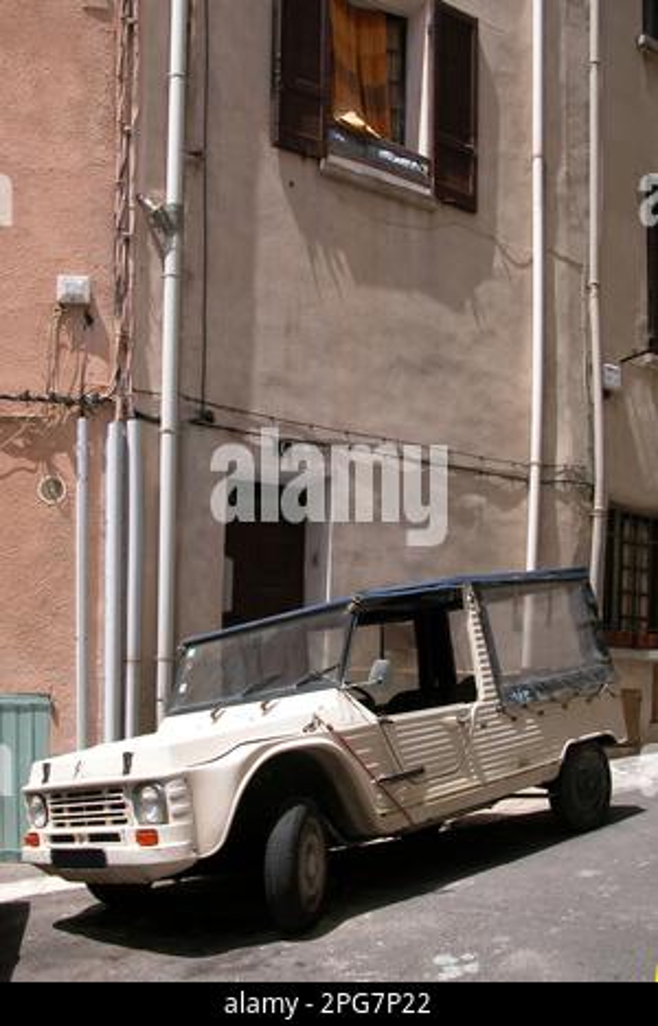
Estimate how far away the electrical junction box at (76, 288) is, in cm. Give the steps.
Endpoints: (55, 290), (92, 290)
Physical size: about 26.3 cm
Size in the image = 92 - 55 = 37 px
Focal length: about 1300 px
Depth = focal length * physical size / size in the image = 1300 * 26.3 / 37 = 924.1 cm
